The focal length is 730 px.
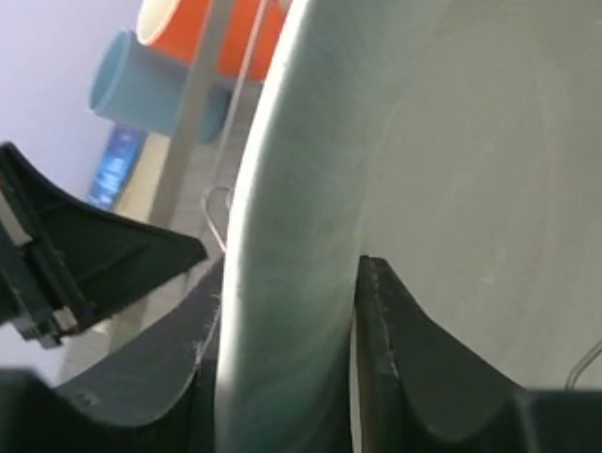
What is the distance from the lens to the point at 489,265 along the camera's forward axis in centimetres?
19.1

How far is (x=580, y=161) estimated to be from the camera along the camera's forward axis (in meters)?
0.200

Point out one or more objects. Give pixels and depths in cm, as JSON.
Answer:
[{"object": "plate", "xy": [504, 77], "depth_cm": 17.6}]

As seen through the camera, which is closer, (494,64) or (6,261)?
(494,64)

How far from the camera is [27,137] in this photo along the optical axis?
813mm

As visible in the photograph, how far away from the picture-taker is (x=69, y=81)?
0.836m

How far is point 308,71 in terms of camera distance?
93 mm

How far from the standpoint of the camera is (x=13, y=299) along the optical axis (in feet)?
1.135

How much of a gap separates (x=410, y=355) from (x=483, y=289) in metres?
0.105

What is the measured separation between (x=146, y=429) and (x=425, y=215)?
12.2 cm

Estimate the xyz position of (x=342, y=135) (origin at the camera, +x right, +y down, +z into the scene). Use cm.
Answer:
(0.6, -1.2, 9.9)

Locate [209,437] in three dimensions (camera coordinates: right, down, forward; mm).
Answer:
(-10, 24, 85)

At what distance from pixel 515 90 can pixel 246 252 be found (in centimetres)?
11.4

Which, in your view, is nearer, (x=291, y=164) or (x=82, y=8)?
(x=291, y=164)

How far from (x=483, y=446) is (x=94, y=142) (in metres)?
0.853

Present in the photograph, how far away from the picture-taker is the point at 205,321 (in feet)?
0.340

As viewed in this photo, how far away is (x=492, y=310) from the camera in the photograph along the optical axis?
0.194 m

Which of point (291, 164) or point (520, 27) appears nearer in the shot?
point (291, 164)
